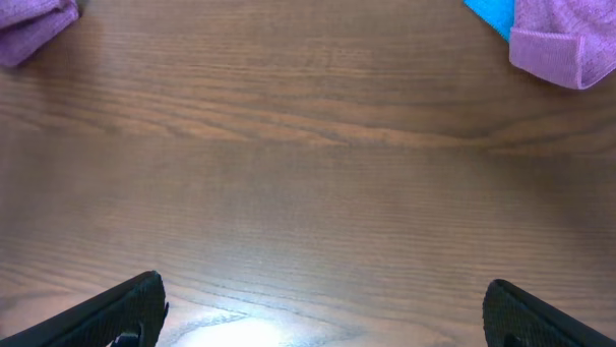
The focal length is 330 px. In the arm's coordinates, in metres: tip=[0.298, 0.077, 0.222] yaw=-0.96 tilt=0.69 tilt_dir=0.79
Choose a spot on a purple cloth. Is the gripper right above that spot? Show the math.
Purple cloth: pixel (576, 37)
Spot straight below the gripper: (356, 276)
Offset right in the picture ≈ 0.207 m
Offset up in the picture ≈ 0.213 m
Picture right, in the arm's axes = (cos(yaw), sin(yaw)) = (cos(-0.96), sin(-0.96)) = (0.574, -0.819)
Picture up, in the arm's axes = (-sin(yaw), cos(yaw)) = (0.819, 0.574)
Move = offset right * picture right + offset up * picture up = 0.207 * (0.574, -0.819) + 0.213 * (0.819, 0.574) = (0.293, -0.047) m
Goal = tip + move = (0.298, 0.077) + (0.293, -0.047) = (0.591, 0.030) m
Length of the move = sqrt(0.293^2 + (-0.047)^2) = 0.297 m
Lined up (within 0.02 m)? 0.297 >= 0.02, so no
